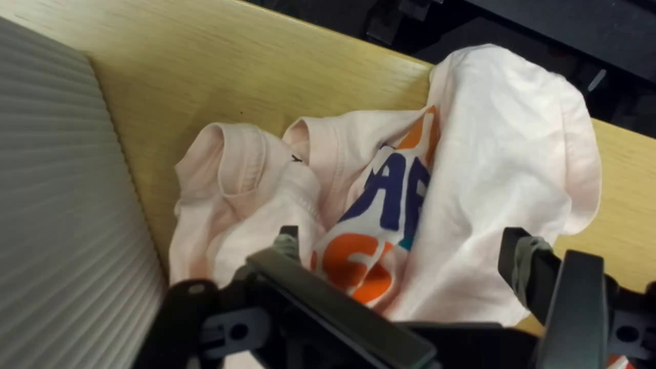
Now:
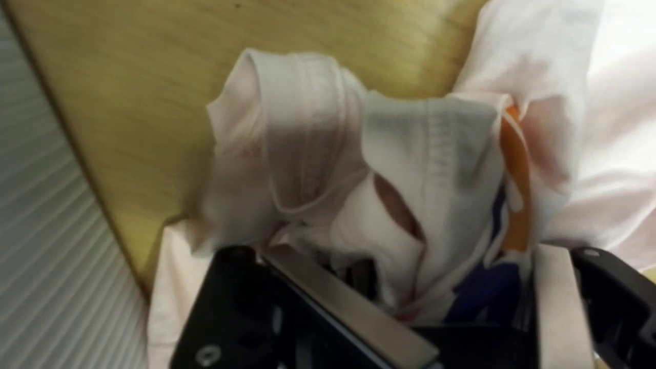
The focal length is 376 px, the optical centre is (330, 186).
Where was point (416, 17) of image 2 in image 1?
[343, 110]
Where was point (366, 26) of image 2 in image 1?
[317, 117]
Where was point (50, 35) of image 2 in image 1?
[137, 138]
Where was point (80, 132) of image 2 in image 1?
[147, 195]
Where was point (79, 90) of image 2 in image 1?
[150, 169]
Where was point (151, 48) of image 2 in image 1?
[195, 140]
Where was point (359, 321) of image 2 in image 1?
on the gripper
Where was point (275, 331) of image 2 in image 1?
on the gripper
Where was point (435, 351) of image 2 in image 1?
on the gripper
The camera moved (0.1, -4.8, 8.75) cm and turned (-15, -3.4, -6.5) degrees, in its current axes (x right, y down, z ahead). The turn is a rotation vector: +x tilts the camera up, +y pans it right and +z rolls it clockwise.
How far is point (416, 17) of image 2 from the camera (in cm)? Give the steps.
In image 1: (343, 110)
Lens distortion: small
With the camera's turn undone = (343, 110) rotated by (15, 3.4, 6.5) degrees = (383, 2)
Shift in x = 383 - 416 = -33 px
Pixels from centre = 383 - 330 = 53 px
Depth = (focal length × move right - pixels from centre × move ahead) / shift = (376 × 0.1 - 53 × 8.75) / (-33) = (37.6 - 463.75) / (-33) = -426.15 / (-33) = 12.9 cm
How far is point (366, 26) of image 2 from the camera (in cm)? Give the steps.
In image 1: (317, 117)
Lens distortion: small
With the camera's turn undone = (317, 117) rotated by (15, 3.4, 6.5) degrees = (354, 8)
Shift in y = 8 - 26 = -18 px
Pixels from centre = 8 - 186 = -178 px
Depth = (focal length × move down - pixels from centre × move ahead) / shift = (376 × (-4.8) - (-178) × 8.75) / (-18) = (-1804.8 - (-1557.5)) / (-18) = -247.3 / (-18) = 13.7 cm
